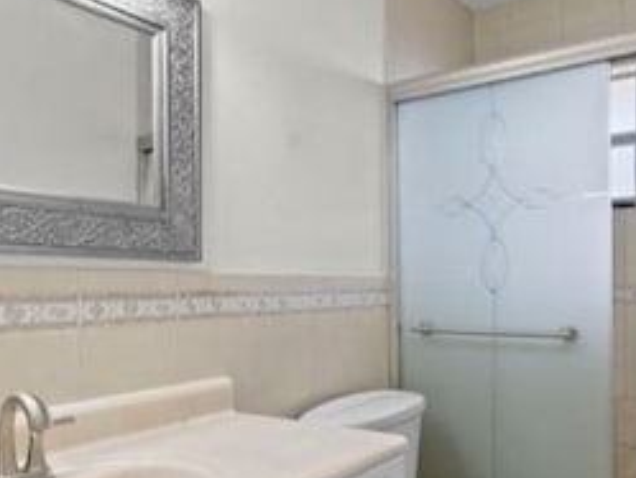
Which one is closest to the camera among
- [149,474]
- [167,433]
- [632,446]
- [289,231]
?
[149,474]

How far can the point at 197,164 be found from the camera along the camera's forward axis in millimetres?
1556

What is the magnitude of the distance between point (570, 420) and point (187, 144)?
1368mm

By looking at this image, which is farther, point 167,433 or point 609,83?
point 609,83

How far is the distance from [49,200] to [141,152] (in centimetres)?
25

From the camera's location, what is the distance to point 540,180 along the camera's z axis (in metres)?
1.96

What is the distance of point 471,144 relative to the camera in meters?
2.12

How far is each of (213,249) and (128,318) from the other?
283mm

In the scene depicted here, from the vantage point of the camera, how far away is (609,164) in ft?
5.96

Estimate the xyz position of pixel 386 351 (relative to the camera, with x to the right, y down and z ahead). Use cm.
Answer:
(25, 39, 218)

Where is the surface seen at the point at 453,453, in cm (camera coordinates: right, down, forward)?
(47, 73, 211)

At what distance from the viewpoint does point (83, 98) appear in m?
1.38

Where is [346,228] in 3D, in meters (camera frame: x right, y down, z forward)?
(0.10, -0.03, 2.05)

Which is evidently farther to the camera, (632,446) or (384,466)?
(632,446)

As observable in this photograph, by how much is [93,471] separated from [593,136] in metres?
1.59

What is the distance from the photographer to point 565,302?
189cm

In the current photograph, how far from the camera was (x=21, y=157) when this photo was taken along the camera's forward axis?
1.27 m

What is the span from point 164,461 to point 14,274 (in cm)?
44

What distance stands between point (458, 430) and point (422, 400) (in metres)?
0.25

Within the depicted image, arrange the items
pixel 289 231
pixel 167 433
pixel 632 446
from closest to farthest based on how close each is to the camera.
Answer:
pixel 167 433
pixel 289 231
pixel 632 446

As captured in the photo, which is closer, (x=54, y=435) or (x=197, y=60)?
(x=54, y=435)

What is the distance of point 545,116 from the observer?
196 centimetres

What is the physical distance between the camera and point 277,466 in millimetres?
1105
